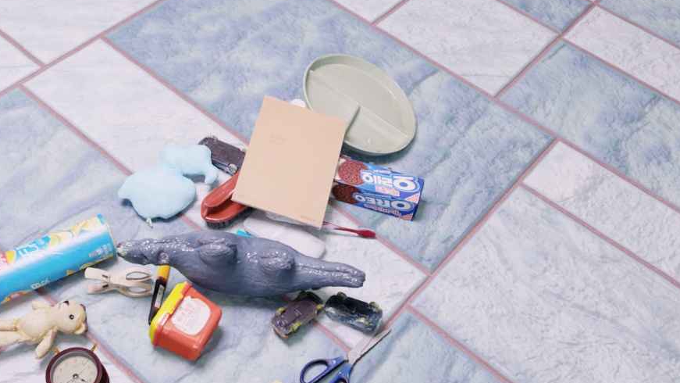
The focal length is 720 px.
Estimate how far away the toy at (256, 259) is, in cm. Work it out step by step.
Opposite edges: (119, 245), (361, 286)
Actual size ≈ 36.3 cm
Size in the image = sqrt((361 - 119)^2 + (286 - 245)^2) = 245 px
Distance from the camera = focal length * actual size / size in the image = 720 * 36.3 / 245 = 106.7 cm
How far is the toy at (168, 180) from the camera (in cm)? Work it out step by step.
Opposite edges: (134, 209), (210, 149)
Actual size ≈ 15.9 cm
Size in the image = sqrt((210 - 134)^2 + (209 - 149)^2) = 97 px
Distance from the camera = focal length * actual size / size in the image = 720 * 15.9 / 97 = 118.0 cm
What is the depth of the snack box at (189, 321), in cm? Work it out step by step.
Opposite edges: (190, 284), (153, 345)
Actual size ≈ 10.4 cm
Size in the image = sqrt((190 - 153)^2 + (345 - 284)^2) = 71 px
Distance from the camera = focal length * actual size / size in the image = 720 * 10.4 / 71 = 105.5 cm
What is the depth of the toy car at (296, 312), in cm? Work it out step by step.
Opposite edges: (274, 331), (318, 296)
Actual size ≈ 8.5 cm
Size in the image = sqrt((318 - 274)^2 + (331 - 296)^2) = 56 px
Distance from the camera = focal length * actual size / size in the image = 720 * 8.5 / 56 = 109.3 cm
